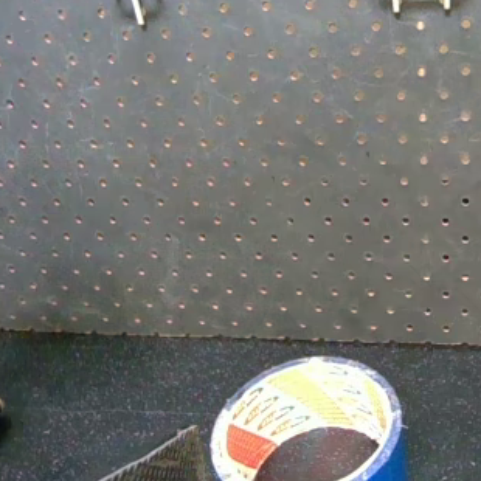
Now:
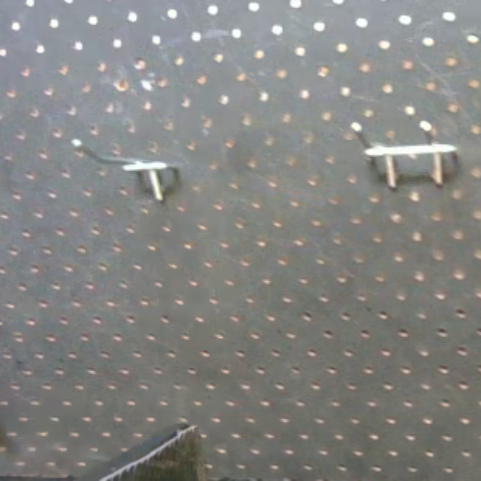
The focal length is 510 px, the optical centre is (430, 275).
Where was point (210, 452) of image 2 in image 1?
[203, 308]
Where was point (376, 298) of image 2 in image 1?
[375, 142]
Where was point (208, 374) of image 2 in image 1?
[199, 225]
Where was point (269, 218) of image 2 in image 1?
[261, 47]
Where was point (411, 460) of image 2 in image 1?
[408, 318]
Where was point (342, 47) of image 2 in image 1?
out of view
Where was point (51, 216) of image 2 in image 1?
[23, 43]
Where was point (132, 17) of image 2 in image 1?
out of view
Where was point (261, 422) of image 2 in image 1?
[254, 277]
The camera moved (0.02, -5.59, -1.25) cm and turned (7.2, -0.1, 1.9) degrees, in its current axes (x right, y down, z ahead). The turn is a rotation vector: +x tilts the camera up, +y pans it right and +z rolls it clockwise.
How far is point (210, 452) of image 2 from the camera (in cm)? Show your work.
Match in image 1: (203, 308)
Lens distortion: small
Corrected for the turn = (203, 308) rotated by (-7.2, 0.1, -1.9) degrees = (202, 381)
Disparity in y = 381 − 452 = -71 px
Pixels from centre = 381 − 275 = 106 px
Depth = (focal length × move down − pixels from centre × move ahead) / disparity = (510 × (-5.59) − 106 × (-1.25)) / (-71) = (-2850.9 − (-132.5)) / (-71) = -2718.4 / (-71) = 38.3 cm
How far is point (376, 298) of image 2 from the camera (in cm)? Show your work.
Match in image 1: (375, 142)
Lens distortion: small
Corrected for the turn = (375, 142) rotated by (-7.2, 0.1, -1.9) degrees = (374, 210)
Disparity in y = 210 − 298 = -88 px
Pixels from centre = 210 − 275 = -65 px
Depth = (focal length × move down − pixels from centre × move ahead) / disparity = (510 × (-5.59) − (-65) × (-1.25)) / (-88) = (-2850.9 − 81.25) / (-88) = -2932.15 / (-88) = 33.3 cm
